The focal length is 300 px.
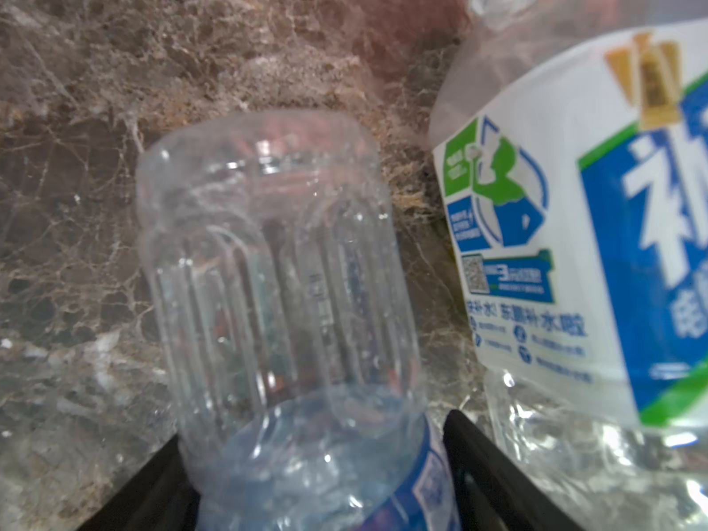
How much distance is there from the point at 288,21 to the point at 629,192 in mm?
118

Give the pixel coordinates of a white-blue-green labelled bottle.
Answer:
(598, 257)

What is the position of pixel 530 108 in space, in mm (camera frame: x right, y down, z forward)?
(38, -32, 68)

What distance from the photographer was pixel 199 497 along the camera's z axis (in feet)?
0.235

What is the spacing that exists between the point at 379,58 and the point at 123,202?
0.361ft

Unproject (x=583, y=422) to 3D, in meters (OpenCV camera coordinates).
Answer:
(0.091, 0.059, 0.131)

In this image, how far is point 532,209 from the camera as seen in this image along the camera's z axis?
7.2 centimetres

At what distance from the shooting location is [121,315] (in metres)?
0.101

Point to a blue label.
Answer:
[428, 493]

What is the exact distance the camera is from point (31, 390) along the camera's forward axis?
96 mm

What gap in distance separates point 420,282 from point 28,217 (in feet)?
0.479

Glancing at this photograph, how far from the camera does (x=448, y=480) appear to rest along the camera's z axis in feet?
0.238

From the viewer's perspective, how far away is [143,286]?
0.102 metres

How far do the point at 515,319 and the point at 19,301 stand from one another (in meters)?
0.162

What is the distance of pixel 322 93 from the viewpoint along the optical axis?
11.3 centimetres

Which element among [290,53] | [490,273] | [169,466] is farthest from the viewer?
[290,53]

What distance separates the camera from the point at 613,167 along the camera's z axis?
0.062 m

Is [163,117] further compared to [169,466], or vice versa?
[163,117]

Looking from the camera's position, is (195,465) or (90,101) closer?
(195,465)
